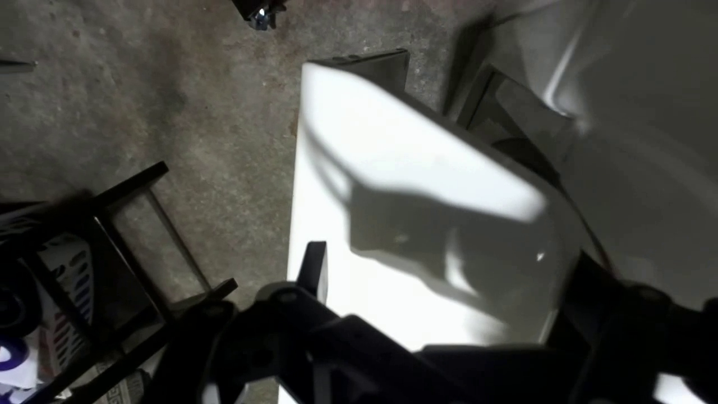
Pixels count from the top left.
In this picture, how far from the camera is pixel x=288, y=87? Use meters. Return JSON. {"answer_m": 1.05}
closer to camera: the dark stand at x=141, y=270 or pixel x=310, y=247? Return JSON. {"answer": "pixel x=310, y=247"}
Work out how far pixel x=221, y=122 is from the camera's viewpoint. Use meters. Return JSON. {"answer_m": 1.12}
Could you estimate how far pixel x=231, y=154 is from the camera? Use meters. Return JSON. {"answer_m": 1.15}
